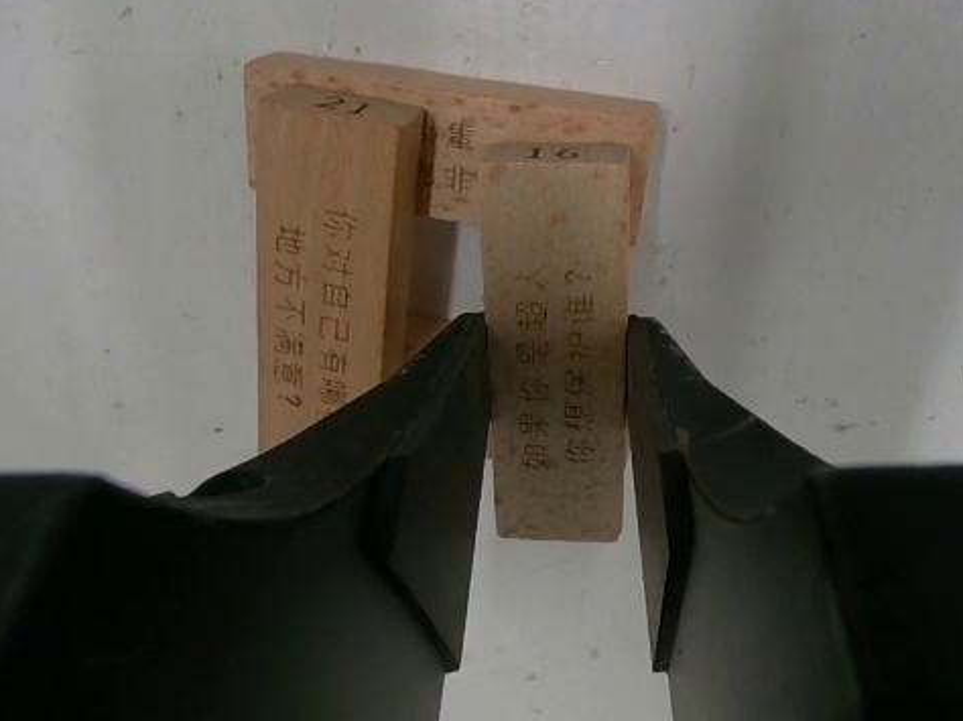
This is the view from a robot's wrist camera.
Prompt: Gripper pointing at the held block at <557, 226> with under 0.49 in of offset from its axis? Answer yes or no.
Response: No

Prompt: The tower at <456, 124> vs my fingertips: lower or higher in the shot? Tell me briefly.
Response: The tower at <456, 124> is higher in the shot.

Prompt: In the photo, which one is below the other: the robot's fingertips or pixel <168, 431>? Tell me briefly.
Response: Pixel <168, 431> appears below the robot's fingertips in the photo.

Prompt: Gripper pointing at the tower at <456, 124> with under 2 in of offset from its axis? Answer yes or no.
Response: Yes

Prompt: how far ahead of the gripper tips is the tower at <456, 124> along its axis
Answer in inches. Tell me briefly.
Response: 0.9 in in the pointing direction.

